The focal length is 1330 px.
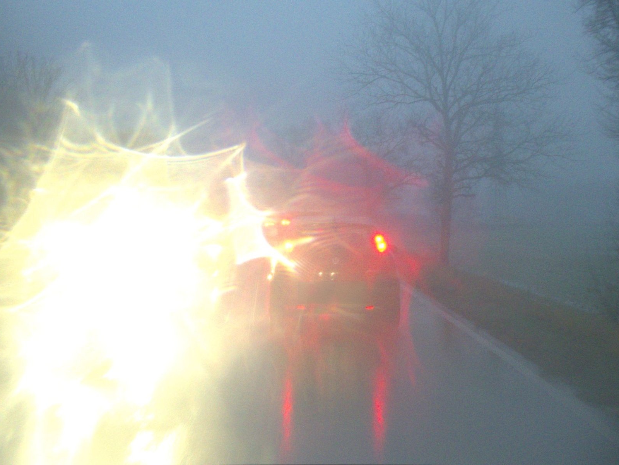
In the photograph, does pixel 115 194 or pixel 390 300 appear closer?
pixel 390 300

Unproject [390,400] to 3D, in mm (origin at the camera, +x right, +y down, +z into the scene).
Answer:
(969, 1994, 15813)

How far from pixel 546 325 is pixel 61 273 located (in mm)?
11791

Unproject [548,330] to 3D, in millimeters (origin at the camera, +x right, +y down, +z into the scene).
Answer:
(2920, 1191, 16211)

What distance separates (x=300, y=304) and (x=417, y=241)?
5.22 feet

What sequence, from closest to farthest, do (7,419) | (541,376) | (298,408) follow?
(7,419)
(541,376)
(298,408)

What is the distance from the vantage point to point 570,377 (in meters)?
12.2

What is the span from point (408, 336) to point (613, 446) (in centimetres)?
713

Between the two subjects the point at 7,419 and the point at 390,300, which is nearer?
the point at 7,419

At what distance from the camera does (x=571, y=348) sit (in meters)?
14.2

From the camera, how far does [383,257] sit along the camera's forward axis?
16.0 metres

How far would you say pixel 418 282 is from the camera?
15.8m

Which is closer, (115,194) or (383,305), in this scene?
(383,305)

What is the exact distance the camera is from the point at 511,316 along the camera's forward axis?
60.4 feet

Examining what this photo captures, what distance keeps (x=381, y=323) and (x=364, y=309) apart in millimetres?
273

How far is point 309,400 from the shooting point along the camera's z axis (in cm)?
1597

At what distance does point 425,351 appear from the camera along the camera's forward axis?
1568 centimetres

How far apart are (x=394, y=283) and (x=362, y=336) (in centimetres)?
73

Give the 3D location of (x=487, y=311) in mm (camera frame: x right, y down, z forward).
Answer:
(2611, 1149, 19420)

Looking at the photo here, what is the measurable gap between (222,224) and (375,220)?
4458cm

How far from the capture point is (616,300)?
2487 centimetres

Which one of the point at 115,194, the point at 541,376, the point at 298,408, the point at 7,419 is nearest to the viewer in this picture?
the point at 7,419

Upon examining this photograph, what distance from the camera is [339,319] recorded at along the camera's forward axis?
51.9 ft
